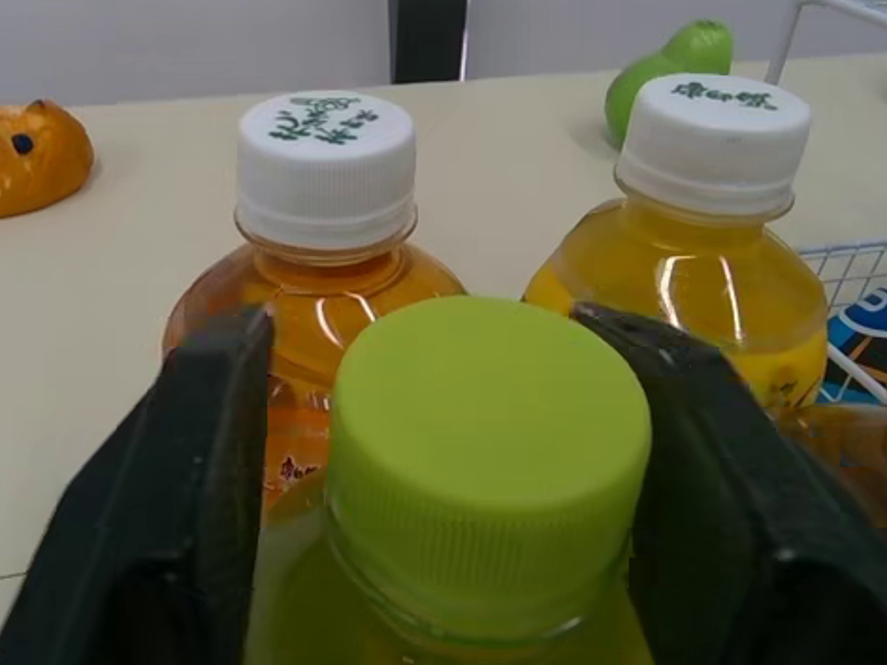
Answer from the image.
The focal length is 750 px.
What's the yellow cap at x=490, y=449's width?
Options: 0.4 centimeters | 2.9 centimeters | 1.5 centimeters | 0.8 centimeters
2.9 centimeters
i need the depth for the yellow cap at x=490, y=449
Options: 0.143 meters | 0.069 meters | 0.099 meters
0.069 meters
